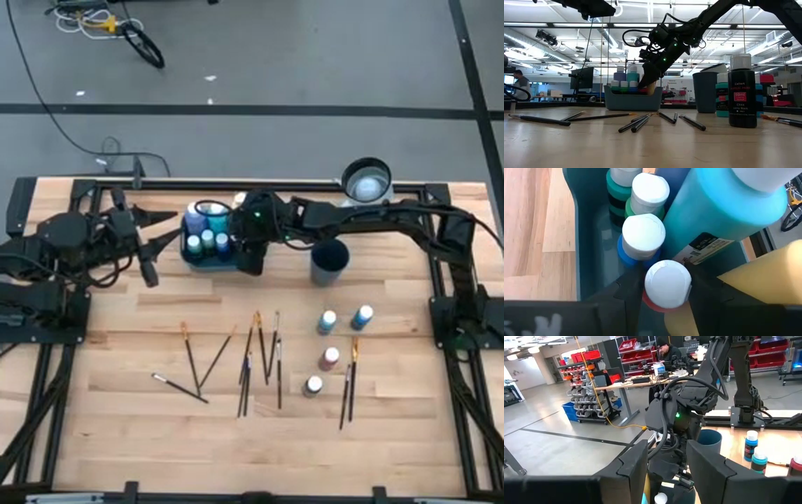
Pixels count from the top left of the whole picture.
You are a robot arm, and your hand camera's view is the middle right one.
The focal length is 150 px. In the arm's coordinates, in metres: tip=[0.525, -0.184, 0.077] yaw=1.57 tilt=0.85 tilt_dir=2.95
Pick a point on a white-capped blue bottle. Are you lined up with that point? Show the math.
White-capped blue bottle: pixel (642, 237)
Going straight down, the gripper lands at: (666, 278)
Offset right in the picture ≈ -0.021 m
Offset up in the picture ≈ 0.018 m
Picture right, in the arm's axes = (cos(yaw), sin(yaw)) = (cos(1.57), sin(1.57)) = (0.001, 1.000)
Picture up, in the arm's axes = (-sin(yaw), cos(yaw)) = (-1.000, 0.001)
Move = offset right * picture right + offset up * picture up = -0.021 * (0.001, 1.000) + 0.018 * (-1.000, 0.001) = (-0.018, -0.021) m
New position = tip + move = (0.525, -0.184) + (-0.018, -0.021) = (0.507, -0.205) m
Distance to move = sqrt((-0.018)^2 + (-0.021)^2) = 0.028 m
Lined up (within 0.02 m)? 0.028 >= 0.02, so no
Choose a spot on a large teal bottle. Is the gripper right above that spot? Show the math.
Large teal bottle: pixel (723, 210)
Going straight down, the gripper lands at: (666, 278)
Offset right in the picture ≈ 0.009 m
Offset up in the picture ≈ 0.014 m
Picture right, in the arm's axes = (cos(yaw), sin(yaw)) = (cos(1.57), sin(1.57)) = (0.001, 1.000)
Picture up, in the arm's axes = (-sin(yaw), cos(yaw)) = (-1.000, 0.001)
Move = offset right * picture right + offset up * picture up = 0.009 * (0.001, 1.000) + 0.014 * (-1.000, 0.001) = (-0.014, 0.009) m
New position = tip + move = (0.525, -0.184) + (-0.014, 0.009) = (0.511, -0.175) m
Distance to move = sqrt((-0.014)^2 + 0.009^2) = 0.017 m
Lined up (within 0.02 m)? 0.017 < 0.02, so yes
